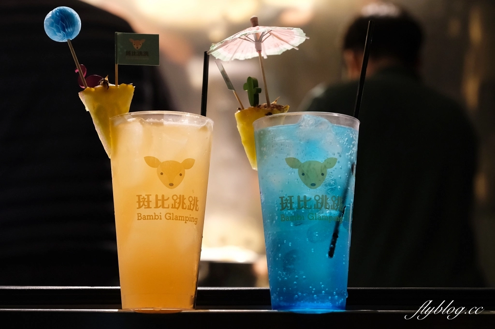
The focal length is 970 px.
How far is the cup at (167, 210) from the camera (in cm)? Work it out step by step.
Endpoints: (158, 110), (158, 310)
True size ≈ 17.2 cm
Apparent size = 310 − 110 = 200 px
Distance = focal length × true size ÷ apparent size = 970 × 17.2 ÷ 200 = 83.4 cm
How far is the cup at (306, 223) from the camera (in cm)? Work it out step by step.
Endpoints: (306, 111), (306, 310)
True size ≈ 17.1 cm
Apparent size = 310 − 111 = 199 px
Distance = focal length × true size ÷ apparent size = 970 × 17.1 ÷ 199 = 83.4 cm
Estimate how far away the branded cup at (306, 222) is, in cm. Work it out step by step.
Endpoints: (306, 111), (306, 309)
True size ≈ 17.1 cm
Apparent size = 309 − 111 = 198 px
Distance = focal length × true size ÷ apparent size = 970 × 17.1 ÷ 198 = 83.8 cm
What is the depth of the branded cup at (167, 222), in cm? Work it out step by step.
Endpoints: (160, 111), (160, 309)
True size ≈ 17.1 cm
Apparent size = 309 − 111 = 198 px
Distance = focal length × true size ÷ apparent size = 970 × 17.1 ÷ 198 = 83.8 cm
